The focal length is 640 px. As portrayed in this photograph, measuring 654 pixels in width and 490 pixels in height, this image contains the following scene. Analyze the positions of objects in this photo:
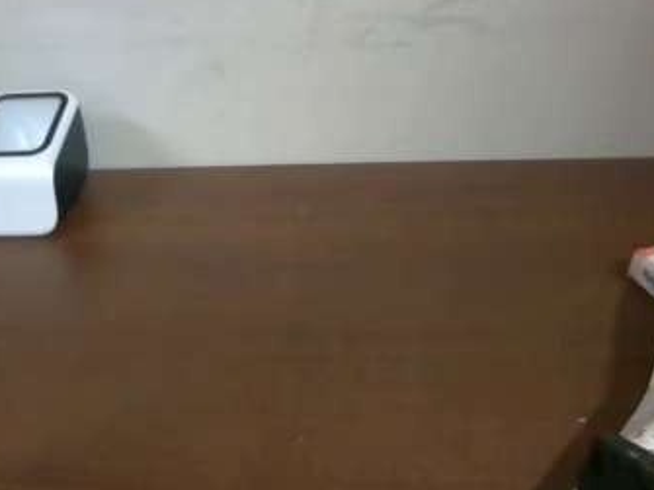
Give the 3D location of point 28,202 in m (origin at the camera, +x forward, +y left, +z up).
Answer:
(0.494, 0.243, 0.035)

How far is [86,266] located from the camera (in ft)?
1.54

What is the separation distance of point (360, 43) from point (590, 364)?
0.34 meters

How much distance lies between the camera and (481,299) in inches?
16.95

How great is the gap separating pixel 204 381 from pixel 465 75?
38.4 centimetres

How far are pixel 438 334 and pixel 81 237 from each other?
11.70 inches

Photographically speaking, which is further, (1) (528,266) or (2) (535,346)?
(1) (528,266)

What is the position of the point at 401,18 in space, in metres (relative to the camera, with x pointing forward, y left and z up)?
(0.568, -0.065, 0.202)

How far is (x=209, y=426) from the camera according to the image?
332mm

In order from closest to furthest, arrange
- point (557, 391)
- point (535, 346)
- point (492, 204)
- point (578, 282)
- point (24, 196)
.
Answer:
1. point (557, 391)
2. point (535, 346)
3. point (578, 282)
4. point (24, 196)
5. point (492, 204)

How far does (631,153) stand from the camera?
0.63m

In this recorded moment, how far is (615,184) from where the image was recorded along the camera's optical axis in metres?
0.58

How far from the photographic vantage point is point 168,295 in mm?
436

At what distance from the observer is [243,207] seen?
21.57 inches

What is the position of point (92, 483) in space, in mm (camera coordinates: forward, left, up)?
(300, 114, -116)

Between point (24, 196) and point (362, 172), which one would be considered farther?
point (362, 172)

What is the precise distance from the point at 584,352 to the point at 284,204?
0.891 feet

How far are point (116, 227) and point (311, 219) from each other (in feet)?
0.54

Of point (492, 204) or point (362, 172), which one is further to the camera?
point (362, 172)

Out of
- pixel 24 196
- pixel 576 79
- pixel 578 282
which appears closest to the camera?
pixel 578 282

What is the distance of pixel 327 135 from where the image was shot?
62.0 cm

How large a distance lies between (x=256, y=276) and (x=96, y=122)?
0.27m

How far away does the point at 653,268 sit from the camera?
429 millimetres
